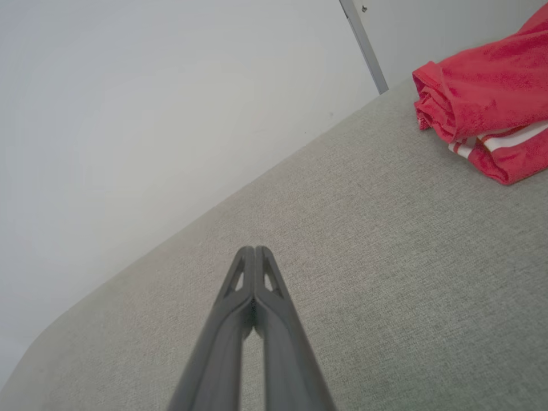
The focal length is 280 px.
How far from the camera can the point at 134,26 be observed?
46.2 centimetres

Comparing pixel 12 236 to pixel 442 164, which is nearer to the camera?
pixel 442 164

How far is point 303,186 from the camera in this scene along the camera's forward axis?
0.335 meters

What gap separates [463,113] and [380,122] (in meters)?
0.143

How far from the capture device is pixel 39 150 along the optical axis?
1.747 ft

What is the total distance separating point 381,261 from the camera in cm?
21.2

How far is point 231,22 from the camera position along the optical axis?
0.495 m

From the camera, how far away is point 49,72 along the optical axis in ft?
1.520

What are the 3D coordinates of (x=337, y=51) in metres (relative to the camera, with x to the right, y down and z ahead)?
(0.122, -0.297, 0.551)

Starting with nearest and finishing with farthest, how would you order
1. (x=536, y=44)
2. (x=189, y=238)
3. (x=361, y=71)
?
(x=536, y=44) → (x=189, y=238) → (x=361, y=71)

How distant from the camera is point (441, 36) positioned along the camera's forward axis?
572 millimetres

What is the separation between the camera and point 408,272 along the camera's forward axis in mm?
197

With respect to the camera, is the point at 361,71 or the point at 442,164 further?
the point at 361,71

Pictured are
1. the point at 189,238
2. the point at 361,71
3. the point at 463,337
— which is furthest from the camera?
the point at 361,71

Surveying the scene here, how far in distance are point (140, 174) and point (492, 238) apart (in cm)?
60.3

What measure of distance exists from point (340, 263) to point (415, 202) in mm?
77

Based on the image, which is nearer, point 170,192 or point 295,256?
point 295,256

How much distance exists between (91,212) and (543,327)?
73.5 centimetres

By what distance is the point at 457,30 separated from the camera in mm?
565

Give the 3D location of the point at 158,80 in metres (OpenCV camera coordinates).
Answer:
(-0.220, -0.239, 0.516)

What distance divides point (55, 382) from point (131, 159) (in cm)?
41.1

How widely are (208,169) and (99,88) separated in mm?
260

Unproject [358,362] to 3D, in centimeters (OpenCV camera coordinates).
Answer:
(5.1, 9.6, 17.5)
